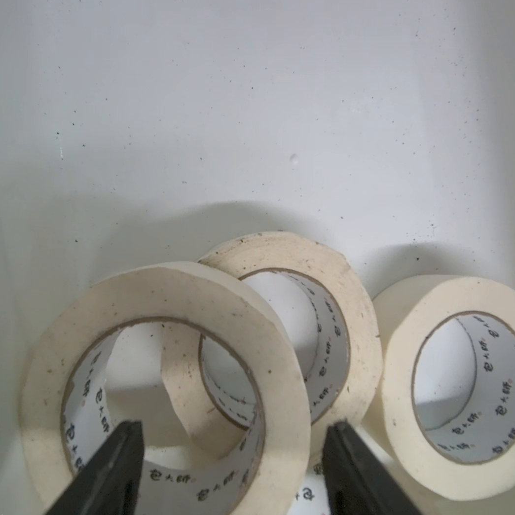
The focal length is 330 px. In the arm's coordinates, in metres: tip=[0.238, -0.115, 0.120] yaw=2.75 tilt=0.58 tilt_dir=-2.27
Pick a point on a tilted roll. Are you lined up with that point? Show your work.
Tilted roll: at (85, 337)
Going straight down, the gripper lands at: (211, 371)
Error right in the image ≈ -0.052 m
Error up in the image ≈ 0.023 m
Image right, in the arm's axes = (cos(yaw), sin(yaw)) = (cos(2.75), sin(2.75)) = (-0.924, 0.382)
Image up, in the arm's axes = (-sin(yaw), cos(yaw)) = (-0.382, -0.924)
Move = error right × image right + error up × image up = -0.052 × (-0.924, 0.382) + 0.023 × (-0.382, -0.924) = (0.039, -0.041) m
Goal = tip + move = (0.238, -0.115) + (0.039, -0.041) = (0.277, -0.156) m
Distance to move = √(0.039² + (-0.041)²) = 0.057 m
Lined up (within 0.02 m)? 0.057 ≥ 0.02, so no
